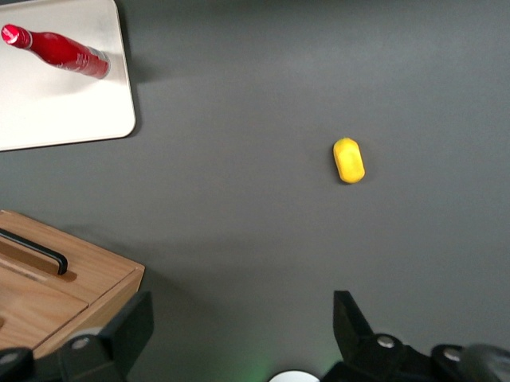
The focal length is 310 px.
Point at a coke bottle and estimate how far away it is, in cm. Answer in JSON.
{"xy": [64, 53], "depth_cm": 47.3}
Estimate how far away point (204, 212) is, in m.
0.624
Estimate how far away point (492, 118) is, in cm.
54.2
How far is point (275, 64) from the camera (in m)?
0.559
